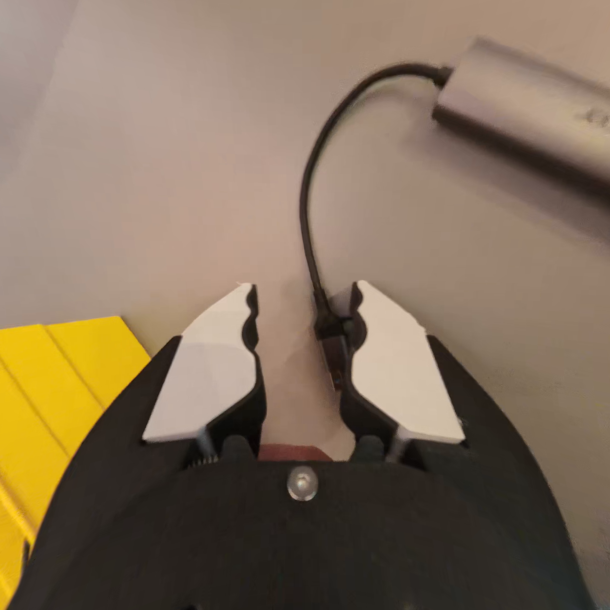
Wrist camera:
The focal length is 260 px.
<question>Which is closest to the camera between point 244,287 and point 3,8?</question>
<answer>point 244,287</answer>
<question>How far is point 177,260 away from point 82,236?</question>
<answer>0.100m</answer>
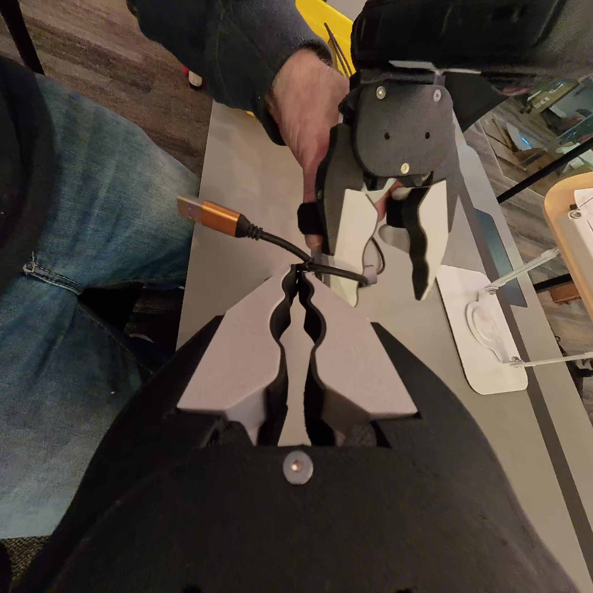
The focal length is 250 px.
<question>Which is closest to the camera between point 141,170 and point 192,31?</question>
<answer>point 192,31</answer>
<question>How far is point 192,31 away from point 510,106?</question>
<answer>5.875m</answer>
